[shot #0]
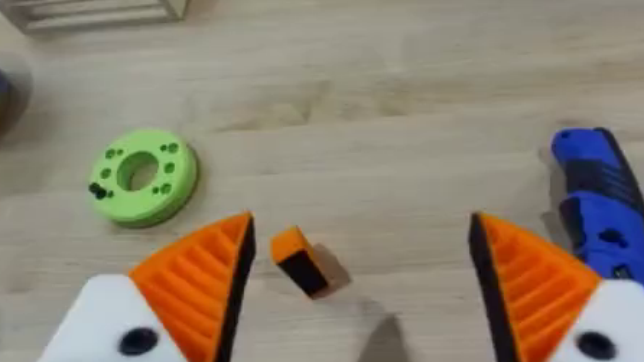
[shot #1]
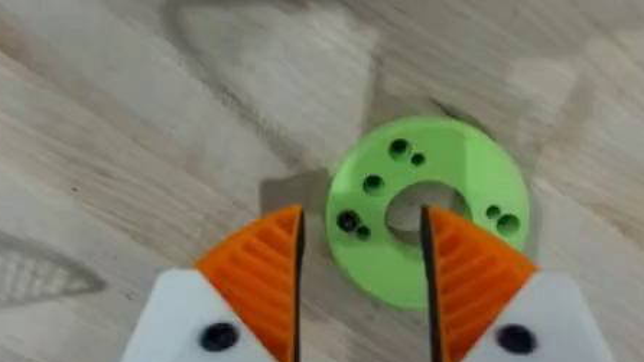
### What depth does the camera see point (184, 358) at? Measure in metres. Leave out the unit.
0.140

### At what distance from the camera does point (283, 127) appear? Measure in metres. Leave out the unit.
0.240

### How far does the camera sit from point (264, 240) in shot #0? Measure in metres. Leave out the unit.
0.420

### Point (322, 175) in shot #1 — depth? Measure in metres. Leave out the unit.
0.244

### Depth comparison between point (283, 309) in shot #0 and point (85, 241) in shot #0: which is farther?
point (85, 241) in shot #0

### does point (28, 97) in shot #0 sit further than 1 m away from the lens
No

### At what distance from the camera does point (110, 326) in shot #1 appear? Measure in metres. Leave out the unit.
0.274

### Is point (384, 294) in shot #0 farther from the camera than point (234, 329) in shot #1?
Yes

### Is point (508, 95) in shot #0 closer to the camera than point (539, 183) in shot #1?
No

